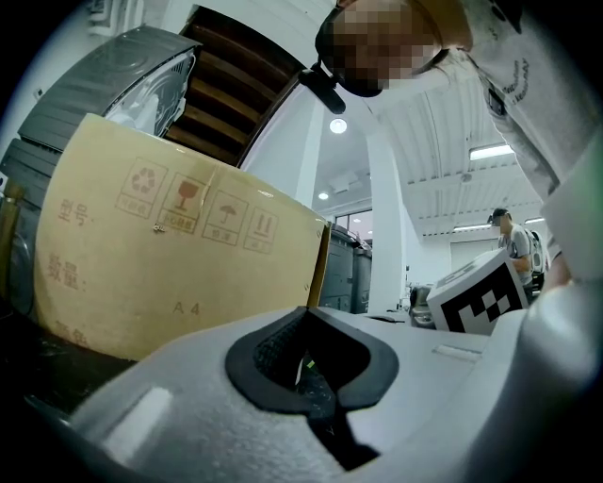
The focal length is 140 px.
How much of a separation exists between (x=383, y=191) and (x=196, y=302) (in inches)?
54.81

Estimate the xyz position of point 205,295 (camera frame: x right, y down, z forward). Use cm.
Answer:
(-13.2, 7.9, 16.3)

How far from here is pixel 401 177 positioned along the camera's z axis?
7.016ft

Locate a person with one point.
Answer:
(514,241)

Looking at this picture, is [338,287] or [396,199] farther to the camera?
[396,199]

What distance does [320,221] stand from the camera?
32.5cm

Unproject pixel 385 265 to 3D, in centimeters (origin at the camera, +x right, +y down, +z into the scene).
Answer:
(62.5, 20.9, 97.0)

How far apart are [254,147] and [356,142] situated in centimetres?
357.7

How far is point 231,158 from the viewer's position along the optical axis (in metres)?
1.429

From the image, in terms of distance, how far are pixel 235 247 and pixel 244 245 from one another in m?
0.014

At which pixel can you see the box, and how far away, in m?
(171, 245), 0.134 m

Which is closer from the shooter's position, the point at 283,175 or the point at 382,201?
the point at 283,175

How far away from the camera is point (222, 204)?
0.176 m

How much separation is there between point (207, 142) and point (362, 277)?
2.189m

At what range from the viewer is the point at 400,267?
88.3cm

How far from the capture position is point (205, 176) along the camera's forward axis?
0.517 feet

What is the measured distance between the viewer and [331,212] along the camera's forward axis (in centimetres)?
687.9

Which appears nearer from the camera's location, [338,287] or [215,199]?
[215,199]

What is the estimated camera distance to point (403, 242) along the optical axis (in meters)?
0.971
